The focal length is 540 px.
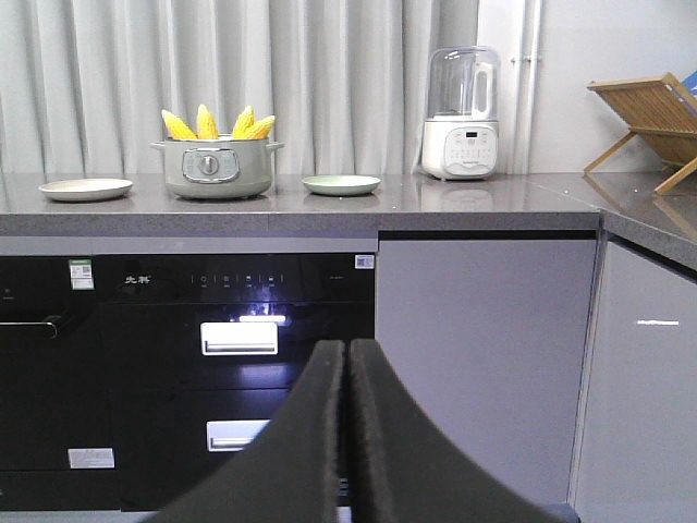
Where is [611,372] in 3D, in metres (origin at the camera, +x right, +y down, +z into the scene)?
(0.531, 0.261, 1.109)

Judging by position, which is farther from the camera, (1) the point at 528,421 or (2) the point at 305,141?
(2) the point at 305,141

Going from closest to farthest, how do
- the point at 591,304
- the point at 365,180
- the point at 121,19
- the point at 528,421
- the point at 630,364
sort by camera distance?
the point at 630,364
the point at 591,304
the point at 528,421
the point at 365,180
the point at 121,19

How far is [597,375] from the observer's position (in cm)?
116.5

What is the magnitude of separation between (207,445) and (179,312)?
332 mm

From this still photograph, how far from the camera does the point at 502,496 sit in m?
0.065

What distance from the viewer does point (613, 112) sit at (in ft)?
5.405

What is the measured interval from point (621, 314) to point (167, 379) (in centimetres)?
96.5

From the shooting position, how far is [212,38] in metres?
1.601

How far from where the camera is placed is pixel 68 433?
4.035ft

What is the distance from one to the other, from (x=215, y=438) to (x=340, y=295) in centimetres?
45.3

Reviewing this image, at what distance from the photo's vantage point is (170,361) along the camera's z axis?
1199 mm

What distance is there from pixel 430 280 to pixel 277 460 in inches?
43.74

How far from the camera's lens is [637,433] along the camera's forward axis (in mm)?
1018

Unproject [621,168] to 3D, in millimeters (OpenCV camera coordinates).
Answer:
(845, -237, 1700)

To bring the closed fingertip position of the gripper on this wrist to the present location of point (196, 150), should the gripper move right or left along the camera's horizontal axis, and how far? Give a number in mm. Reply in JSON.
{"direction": "left", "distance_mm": 334}

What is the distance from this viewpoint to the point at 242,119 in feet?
4.430

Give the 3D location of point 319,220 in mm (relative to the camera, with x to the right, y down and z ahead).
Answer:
(-64, -49, 1118)

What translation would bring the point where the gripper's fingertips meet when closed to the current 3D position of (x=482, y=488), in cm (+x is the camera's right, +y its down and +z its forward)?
(1.6, 0.0, -5.4)

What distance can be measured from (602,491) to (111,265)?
3.745ft

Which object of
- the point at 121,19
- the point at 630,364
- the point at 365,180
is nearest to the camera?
the point at 630,364

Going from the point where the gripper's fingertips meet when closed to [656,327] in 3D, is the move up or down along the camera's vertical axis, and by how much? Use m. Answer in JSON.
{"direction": "down", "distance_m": 0.118}

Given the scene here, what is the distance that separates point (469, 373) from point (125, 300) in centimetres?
77.4

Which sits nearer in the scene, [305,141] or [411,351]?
[411,351]

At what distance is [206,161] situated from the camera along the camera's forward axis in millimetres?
1169

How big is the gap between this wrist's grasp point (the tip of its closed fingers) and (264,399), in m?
1.174

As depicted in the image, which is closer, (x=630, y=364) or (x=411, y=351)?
(x=630, y=364)
